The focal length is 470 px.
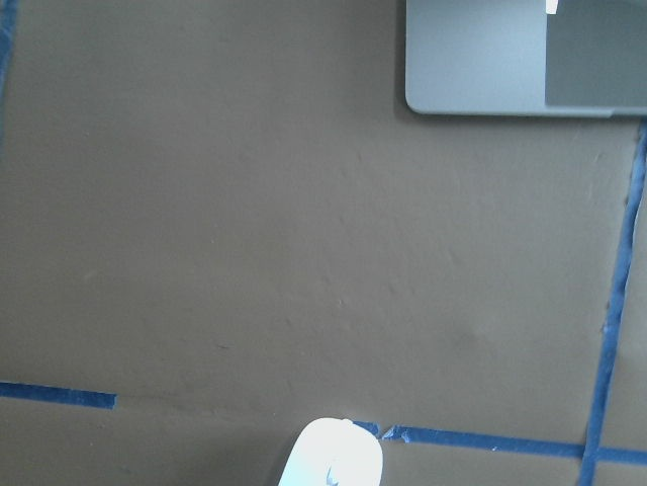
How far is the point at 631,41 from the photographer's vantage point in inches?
11.34

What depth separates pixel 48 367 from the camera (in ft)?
0.947

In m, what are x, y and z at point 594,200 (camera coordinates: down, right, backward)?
(-0.028, 0.170, -0.294)

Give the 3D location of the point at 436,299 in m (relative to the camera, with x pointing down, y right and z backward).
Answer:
(0.033, 0.070, -0.295)

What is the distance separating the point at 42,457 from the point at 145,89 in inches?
9.26

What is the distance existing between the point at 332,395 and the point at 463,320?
9.5 centimetres

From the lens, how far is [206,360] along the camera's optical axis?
29.2 cm

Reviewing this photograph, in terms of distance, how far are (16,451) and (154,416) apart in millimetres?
88

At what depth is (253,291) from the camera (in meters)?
0.291

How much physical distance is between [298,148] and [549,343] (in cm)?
20.0

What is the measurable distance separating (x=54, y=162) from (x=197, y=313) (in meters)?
0.125

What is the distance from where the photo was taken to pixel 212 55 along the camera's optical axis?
0.283 meters

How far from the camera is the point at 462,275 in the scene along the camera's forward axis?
0.294 meters

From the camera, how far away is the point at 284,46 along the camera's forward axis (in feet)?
0.933

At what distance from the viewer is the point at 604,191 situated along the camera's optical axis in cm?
29.4

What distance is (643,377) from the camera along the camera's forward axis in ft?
0.984

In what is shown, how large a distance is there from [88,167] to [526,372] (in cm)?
29.9

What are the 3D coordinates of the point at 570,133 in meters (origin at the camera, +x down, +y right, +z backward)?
(-0.070, 0.153, -0.292)
